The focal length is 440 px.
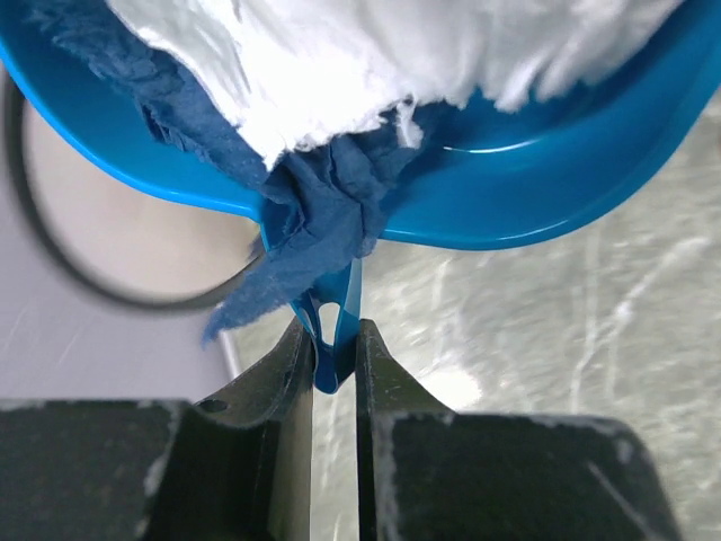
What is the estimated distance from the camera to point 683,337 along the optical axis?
391mm

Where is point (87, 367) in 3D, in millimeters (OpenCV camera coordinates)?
(-220, 77, 354)

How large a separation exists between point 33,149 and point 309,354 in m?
0.23

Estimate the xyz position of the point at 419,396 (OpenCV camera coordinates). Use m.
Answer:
(0.011, 0.023, 0.083)

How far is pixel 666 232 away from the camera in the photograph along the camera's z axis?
1.278 feet

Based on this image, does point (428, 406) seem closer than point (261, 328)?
Yes

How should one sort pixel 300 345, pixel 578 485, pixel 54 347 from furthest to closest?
1. pixel 54 347
2. pixel 300 345
3. pixel 578 485

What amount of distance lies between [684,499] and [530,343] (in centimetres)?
19.4

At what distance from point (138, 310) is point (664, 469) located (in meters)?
0.46

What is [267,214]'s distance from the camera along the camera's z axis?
3.65 inches

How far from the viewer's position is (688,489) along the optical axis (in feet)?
1.30

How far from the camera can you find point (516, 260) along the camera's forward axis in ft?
1.38

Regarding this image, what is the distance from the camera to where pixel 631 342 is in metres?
0.40

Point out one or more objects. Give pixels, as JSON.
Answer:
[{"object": "paper scraps", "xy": [372, 58]}, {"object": "blue dustpan", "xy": [506, 214]}]

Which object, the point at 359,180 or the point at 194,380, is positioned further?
the point at 194,380

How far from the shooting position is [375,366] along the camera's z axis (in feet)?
0.33

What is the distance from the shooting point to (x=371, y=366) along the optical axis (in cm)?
9.9

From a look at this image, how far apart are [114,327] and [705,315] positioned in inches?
20.64
